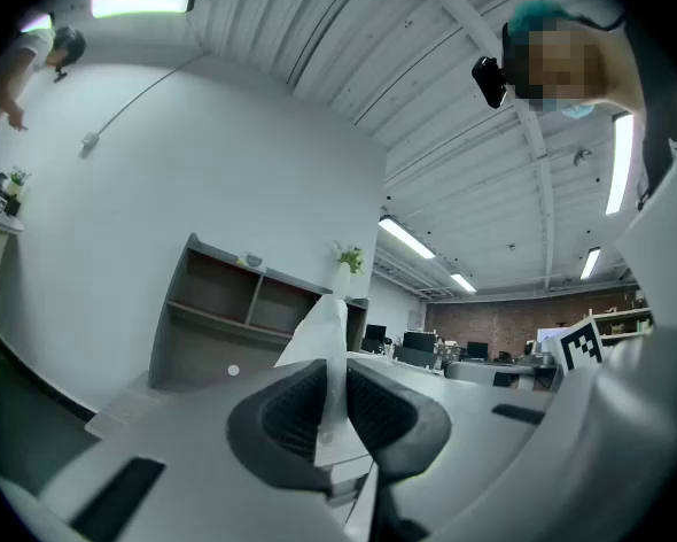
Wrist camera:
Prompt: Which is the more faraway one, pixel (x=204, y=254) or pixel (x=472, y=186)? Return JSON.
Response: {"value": "pixel (x=472, y=186)"}

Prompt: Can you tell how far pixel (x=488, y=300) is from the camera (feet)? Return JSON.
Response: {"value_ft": 13.3}

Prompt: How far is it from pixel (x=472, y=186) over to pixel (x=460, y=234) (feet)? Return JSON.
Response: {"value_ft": 3.5}

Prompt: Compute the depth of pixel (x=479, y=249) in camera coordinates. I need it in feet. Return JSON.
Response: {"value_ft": 8.8}

